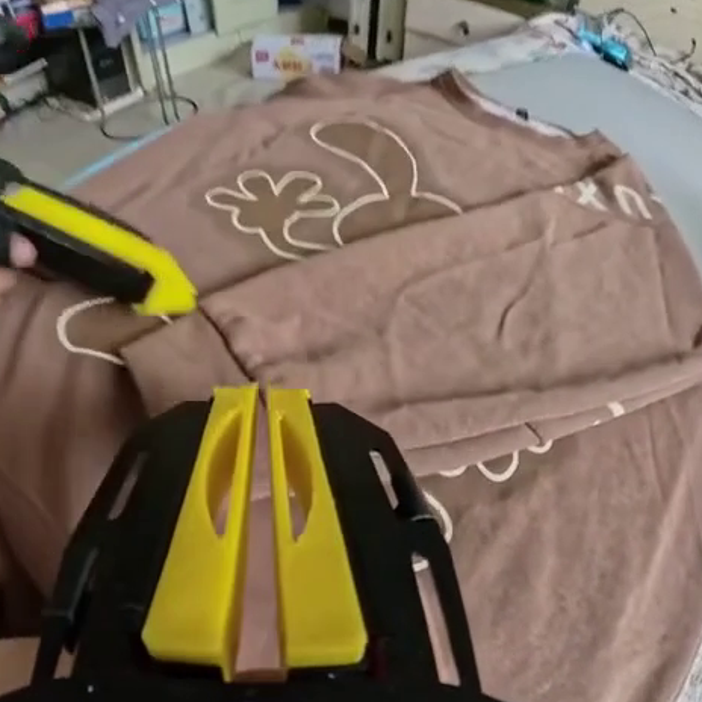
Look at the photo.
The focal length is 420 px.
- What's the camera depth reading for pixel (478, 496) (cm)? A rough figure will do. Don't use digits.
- Twenty-three centimetres
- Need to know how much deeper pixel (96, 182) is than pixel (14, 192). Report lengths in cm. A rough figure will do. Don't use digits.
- Eighteen centimetres
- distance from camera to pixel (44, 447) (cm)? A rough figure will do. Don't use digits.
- Twenty centimetres
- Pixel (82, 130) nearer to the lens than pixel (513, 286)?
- Nope
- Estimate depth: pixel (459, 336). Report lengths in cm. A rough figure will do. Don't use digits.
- Thirty centimetres
